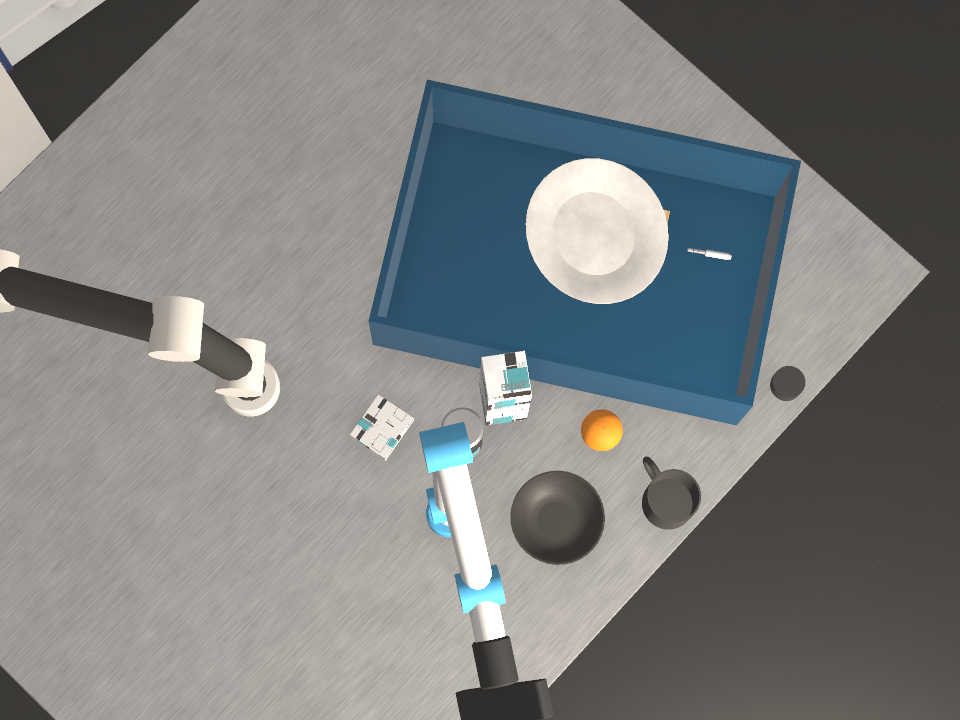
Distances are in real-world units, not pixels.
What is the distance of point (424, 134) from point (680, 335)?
525 mm

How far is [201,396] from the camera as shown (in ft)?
10.166

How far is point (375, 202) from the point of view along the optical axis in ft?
10.398

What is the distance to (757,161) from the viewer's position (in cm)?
303.2

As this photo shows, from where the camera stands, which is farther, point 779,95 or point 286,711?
point 779,95

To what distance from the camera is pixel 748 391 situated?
115.77 inches

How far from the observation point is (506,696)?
2621 mm

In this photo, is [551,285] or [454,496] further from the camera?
[551,285]

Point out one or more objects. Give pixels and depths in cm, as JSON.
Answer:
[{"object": "cap", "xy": [787, 383], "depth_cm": 308.6}]

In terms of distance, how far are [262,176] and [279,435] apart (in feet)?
1.421

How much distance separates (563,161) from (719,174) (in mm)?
258

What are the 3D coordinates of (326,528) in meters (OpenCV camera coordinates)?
(-0.243, 0.267, 3.058)

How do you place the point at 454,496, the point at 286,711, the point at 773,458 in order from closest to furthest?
the point at 454,496, the point at 286,711, the point at 773,458

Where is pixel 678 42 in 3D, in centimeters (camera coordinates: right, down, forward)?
(41.9, -67.0, 407.2)

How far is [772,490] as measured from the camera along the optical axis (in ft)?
12.726

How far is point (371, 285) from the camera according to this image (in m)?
3.141

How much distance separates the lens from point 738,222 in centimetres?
316.9

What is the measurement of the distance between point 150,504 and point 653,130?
0.989m
